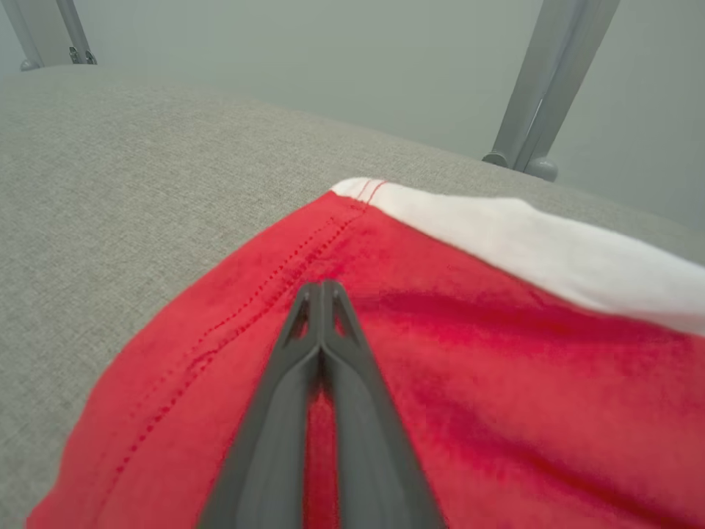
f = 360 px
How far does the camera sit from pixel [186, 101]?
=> 0.293 metres
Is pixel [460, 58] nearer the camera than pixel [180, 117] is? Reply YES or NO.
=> NO
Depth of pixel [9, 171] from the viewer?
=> 0.194 metres
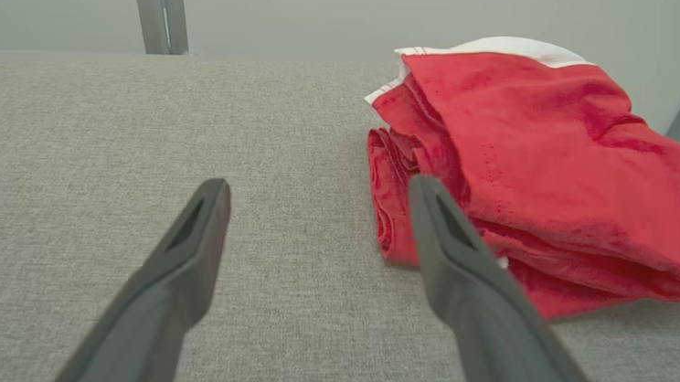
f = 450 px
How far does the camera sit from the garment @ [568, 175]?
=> 0.216 metres
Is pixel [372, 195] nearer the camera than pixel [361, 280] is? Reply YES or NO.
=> NO
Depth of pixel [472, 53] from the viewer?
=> 0.271 metres
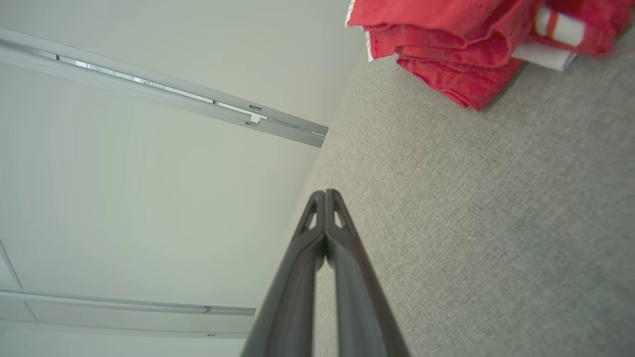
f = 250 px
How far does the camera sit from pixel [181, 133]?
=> 0.690 metres
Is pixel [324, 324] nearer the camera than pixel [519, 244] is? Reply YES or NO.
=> NO
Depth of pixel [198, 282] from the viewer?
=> 1.046 metres
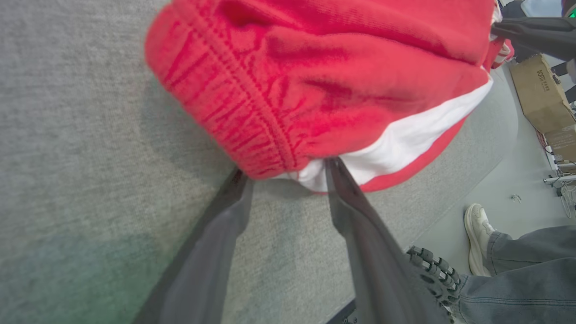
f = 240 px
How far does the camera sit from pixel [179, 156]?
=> 0.089 metres
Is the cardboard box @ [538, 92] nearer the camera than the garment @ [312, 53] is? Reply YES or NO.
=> NO
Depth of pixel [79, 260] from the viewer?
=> 0.070 metres
